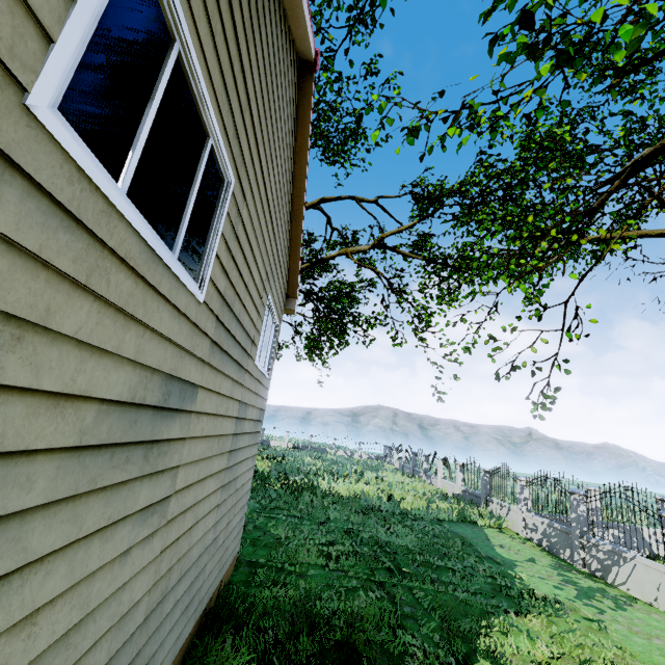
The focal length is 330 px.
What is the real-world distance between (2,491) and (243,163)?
3.52 m

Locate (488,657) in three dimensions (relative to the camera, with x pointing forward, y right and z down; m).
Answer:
(5.26, 2.47, 5.13)

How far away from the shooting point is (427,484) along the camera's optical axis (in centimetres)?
2380

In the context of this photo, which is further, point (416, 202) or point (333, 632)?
point (416, 202)

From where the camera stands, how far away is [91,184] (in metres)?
1.56

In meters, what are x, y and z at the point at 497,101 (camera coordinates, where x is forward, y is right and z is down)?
(4.73, 2.34, -3.29)

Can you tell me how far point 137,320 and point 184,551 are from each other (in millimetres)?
2925

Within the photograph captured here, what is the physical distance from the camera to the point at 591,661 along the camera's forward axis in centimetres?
534

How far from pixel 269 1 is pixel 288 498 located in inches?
595

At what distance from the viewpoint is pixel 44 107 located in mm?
1253

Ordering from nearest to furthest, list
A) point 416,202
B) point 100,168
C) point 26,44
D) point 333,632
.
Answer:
point 26,44 → point 100,168 → point 333,632 → point 416,202

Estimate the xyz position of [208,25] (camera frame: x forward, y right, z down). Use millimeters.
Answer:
(2459, -918, -2271)

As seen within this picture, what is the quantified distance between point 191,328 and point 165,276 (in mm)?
710

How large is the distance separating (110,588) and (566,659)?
24.4 feet

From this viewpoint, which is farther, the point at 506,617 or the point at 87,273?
the point at 506,617

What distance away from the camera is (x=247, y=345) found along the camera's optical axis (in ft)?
17.2

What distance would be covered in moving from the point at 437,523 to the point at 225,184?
50.6 ft

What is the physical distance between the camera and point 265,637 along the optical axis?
491cm

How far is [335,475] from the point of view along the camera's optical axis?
65.7ft

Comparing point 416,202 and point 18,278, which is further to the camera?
point 416,202

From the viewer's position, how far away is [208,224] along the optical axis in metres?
3.12

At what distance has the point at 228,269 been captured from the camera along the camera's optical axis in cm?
371

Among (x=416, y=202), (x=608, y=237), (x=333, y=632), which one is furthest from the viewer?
(x=416, y=202)
